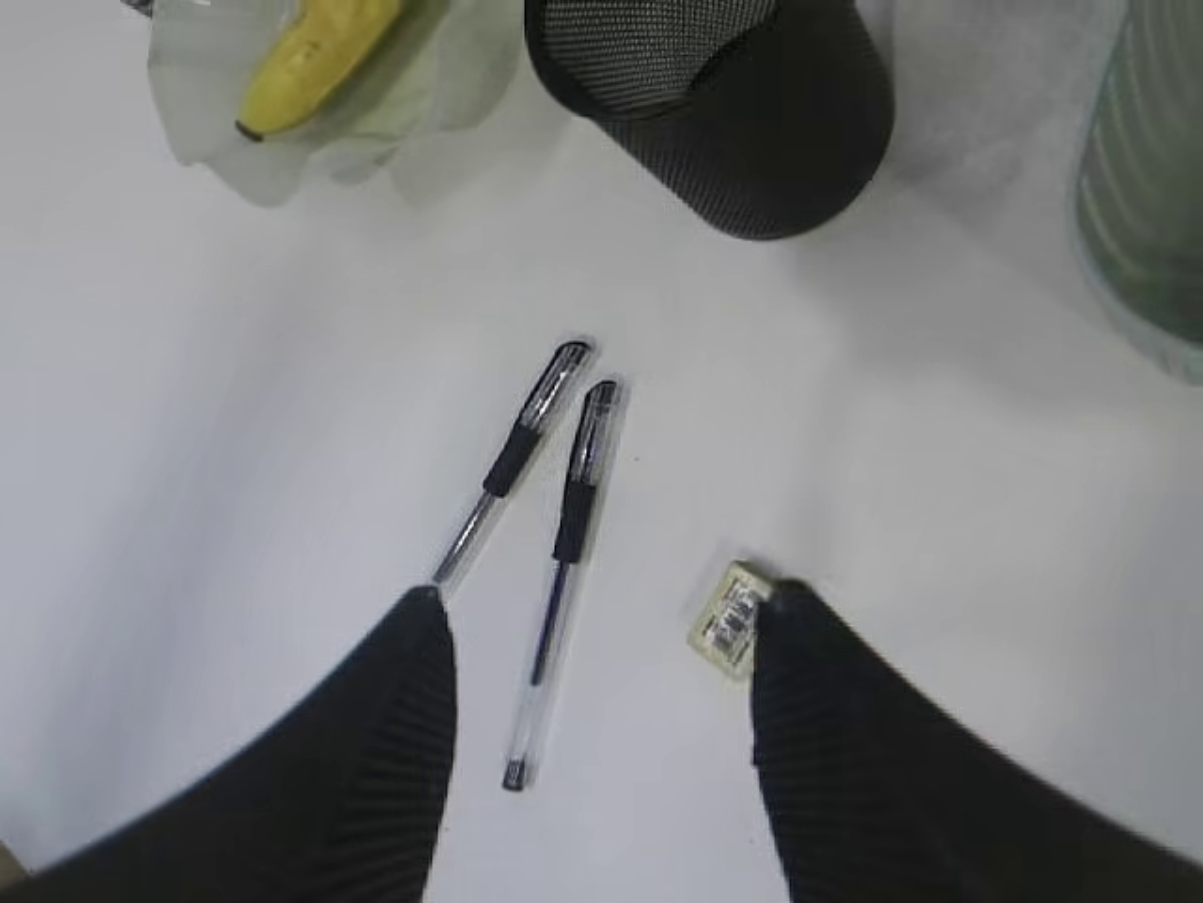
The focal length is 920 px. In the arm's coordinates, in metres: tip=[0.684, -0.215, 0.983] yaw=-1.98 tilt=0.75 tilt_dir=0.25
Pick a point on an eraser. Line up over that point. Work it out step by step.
Eraser: pixel (730, 614)
Going straight down, the gripper lands at: (896, 569)
Gap right in the image ≈ -0.052 m
Gap up in the image ≈ -0.015 m
Image right, in the arm's axes = (cos(yaw), sin(yaw)) = (cos(-1.98), sin(-1.98)) = (-0.398, -0.917)
Image up, in the arm's axes = (-sin(yaw), cos(yaw)) = (0.917, -0.398)
Move = gap right × image right + gap up × image up = -0.052 × (-0.398, -0.917) + (-0.015) × (0.917, -0.398) = (0.007, 0.054) m
New position = tip + move = (0.684, -0.215) + (0.007, 0.054) = (0.691, -0.161) m
Distance to move = √(0.007² + 0.054²) = 0.054 m
Lined up already (within 0.02 m)? 0.054 ≥ 0.02, so no
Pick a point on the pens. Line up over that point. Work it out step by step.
Pens: pixel (566, 548)
Going straight down, the gripper lands at: (896, 569)
Gap right in the image ≈ -0.116 m
Gap up in the image ≈ 0.008 m
Image right, in the arm's axes = (cos(yaw), sin(yaw)) = (cos(-1.98), sin(-1.98)) = (-0.398, -0.917)
Image up, in the arm's axes = (-sin(yaw), cos(yaw)) = (0.917, -0.398)
Move = gap right × image right + gap up × image up = -0.116 × (-0.398, -0.917) + 0.008 × (0.917, -0.398) = (0.054, 0.103) m
New position = tip + move = (0.684, -0.215) + (0.054, 0.103) = (0.738, -0.112) m
Distance to move = √(0.054² + 0.103²) = 0.116 m
Lined up already (within 0.02 m)? 0.116 ≥ 0.02, so no
